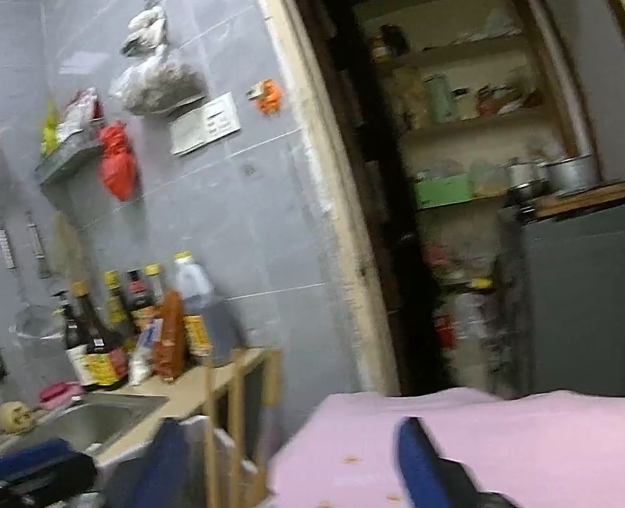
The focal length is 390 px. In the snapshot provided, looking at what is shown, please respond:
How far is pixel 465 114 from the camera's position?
5.615 feet

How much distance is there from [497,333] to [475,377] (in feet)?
0.69

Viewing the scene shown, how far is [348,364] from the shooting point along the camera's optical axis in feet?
2.52

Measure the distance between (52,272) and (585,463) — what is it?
1166 millimetres

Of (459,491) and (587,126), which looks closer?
(459,491)

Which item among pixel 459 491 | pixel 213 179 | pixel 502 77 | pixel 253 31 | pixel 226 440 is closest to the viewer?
pixel 459 491

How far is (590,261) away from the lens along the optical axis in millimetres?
835

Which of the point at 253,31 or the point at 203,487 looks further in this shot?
the point at 253,31

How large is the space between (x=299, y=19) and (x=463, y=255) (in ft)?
4.79

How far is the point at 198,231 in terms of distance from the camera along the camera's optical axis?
84.2cm

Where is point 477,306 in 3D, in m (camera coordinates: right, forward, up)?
(0.683, 1.516, -0.195)

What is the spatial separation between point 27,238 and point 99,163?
0.28 meters

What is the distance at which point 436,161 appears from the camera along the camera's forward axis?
185.5 centimetres

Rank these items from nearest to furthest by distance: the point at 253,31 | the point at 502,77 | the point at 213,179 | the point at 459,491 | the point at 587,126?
the point at 459,491
the point at 253,31
the point at 213,179
the point at 587,126
the point at 502,77

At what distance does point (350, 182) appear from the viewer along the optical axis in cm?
75.0

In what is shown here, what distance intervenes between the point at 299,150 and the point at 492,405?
0.54 meters

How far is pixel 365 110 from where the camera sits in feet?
4.80

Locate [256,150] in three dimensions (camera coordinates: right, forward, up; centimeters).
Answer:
(-10.6, 75.1, 20.6)

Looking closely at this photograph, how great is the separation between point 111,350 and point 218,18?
777mm

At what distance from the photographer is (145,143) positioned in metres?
0.85

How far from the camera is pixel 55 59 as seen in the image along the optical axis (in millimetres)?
934

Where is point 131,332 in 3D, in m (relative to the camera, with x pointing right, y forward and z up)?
(-0.445, 0.884, -0.181)

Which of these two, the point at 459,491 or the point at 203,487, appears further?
the point at 203,487
